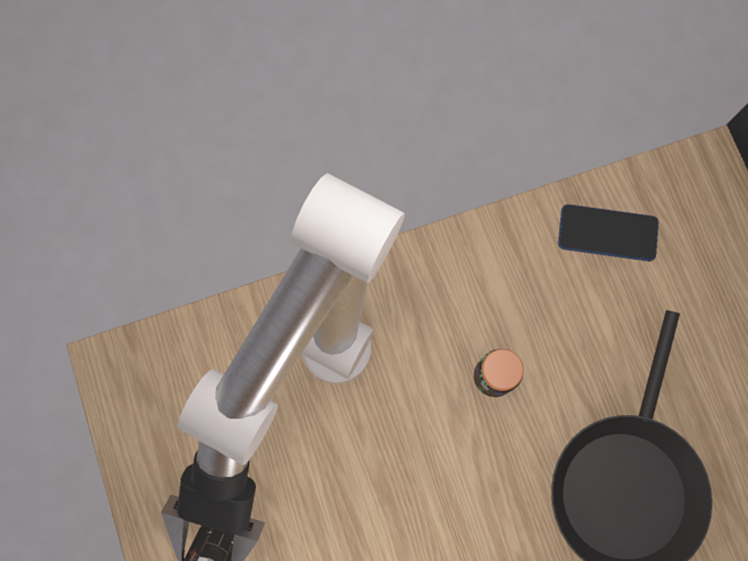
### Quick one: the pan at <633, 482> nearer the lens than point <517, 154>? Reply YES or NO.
YES

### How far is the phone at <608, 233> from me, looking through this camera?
4.7 ft

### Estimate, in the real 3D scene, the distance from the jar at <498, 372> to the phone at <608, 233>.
1.1 ft

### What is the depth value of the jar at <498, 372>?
4.2 ft

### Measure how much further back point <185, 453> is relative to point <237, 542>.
0.7 ft

